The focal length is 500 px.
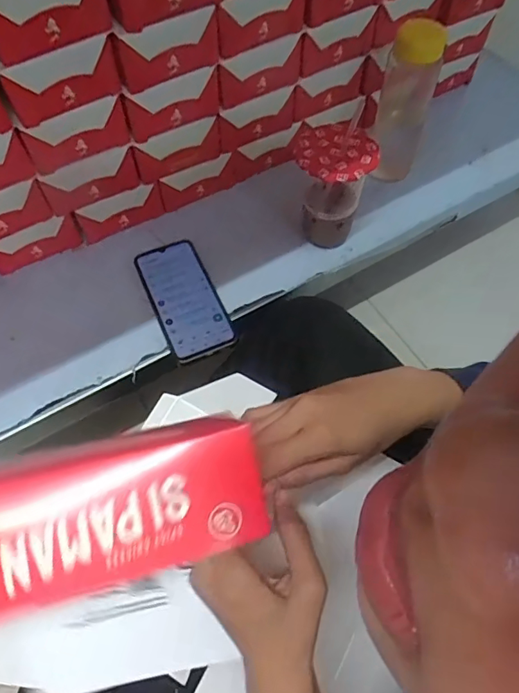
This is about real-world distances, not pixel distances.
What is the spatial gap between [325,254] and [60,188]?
1.102 feet

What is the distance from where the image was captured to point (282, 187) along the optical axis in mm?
745

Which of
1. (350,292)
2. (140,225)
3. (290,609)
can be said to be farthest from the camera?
(350,292)

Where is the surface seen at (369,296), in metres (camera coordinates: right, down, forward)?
(0.197, -0.091, 0.899)

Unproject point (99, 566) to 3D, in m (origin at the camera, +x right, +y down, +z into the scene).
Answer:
(-0.078, 0.106, 0.243)

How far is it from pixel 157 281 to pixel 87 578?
1.393ft

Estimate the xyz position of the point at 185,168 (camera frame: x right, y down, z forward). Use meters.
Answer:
(-0.097, -0.234, 0.660)

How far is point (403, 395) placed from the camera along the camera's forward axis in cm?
35.4

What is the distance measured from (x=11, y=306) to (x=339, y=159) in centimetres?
45.5

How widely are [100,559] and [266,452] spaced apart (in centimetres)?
12.3

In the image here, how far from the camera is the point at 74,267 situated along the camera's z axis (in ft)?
2.211

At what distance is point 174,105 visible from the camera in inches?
22.54

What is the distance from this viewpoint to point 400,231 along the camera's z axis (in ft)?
2.306

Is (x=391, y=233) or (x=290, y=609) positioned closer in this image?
(x=290, y=609)

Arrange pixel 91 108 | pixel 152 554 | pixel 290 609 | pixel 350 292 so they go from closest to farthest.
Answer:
1. pixel 152 554
2. pixel 290 609
3. pixel 91 108
4. pixel 350 292

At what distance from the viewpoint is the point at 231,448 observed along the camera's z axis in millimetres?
264

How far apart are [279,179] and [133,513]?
605mm

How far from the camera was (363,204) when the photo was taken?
731mm

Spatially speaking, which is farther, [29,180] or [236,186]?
[236,186]

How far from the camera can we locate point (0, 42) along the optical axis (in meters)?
0.434

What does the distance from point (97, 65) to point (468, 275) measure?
26.95 inches

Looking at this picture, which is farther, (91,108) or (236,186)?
(236,186)

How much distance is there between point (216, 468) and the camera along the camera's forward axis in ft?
0.854
